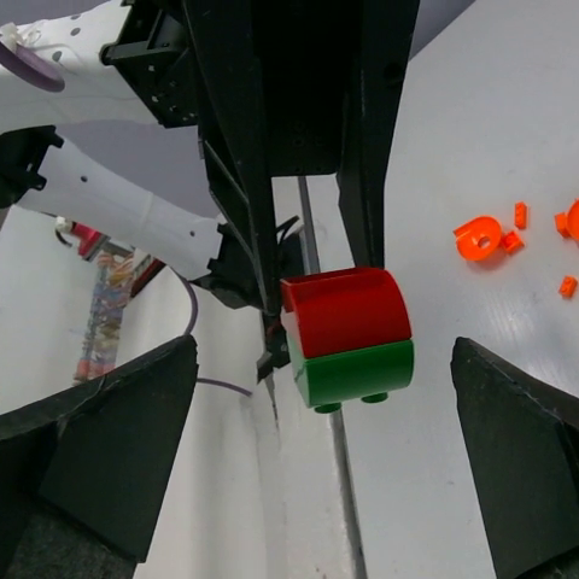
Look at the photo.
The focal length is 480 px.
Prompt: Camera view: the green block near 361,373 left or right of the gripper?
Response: right

